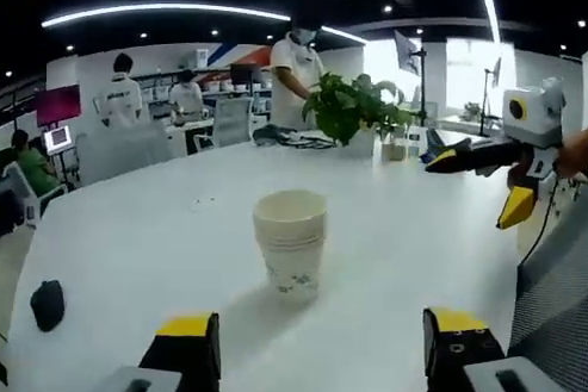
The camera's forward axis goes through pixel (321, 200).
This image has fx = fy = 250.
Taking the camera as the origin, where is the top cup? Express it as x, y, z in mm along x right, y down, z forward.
(-22, 26, 221)
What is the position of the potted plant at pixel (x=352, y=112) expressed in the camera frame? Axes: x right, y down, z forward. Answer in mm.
(113, -281, 812)
